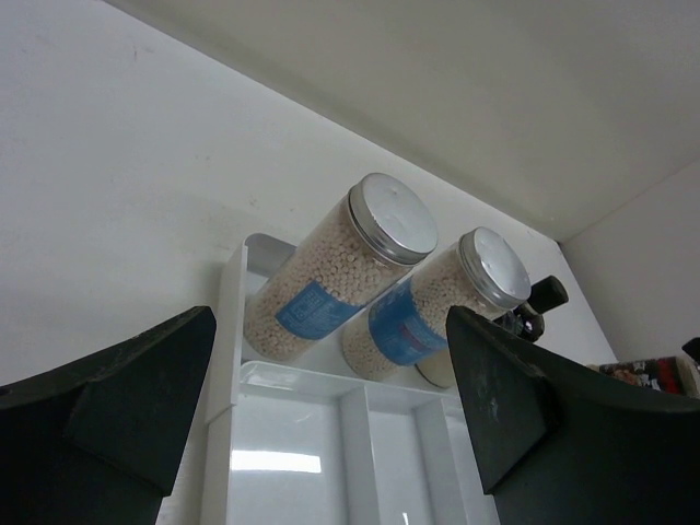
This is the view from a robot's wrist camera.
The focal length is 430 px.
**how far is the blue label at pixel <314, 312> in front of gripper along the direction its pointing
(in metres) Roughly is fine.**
0.07 metres

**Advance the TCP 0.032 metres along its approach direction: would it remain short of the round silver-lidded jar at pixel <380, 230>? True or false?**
True

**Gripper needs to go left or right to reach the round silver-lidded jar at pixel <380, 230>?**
Right

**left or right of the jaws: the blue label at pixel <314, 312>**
Left

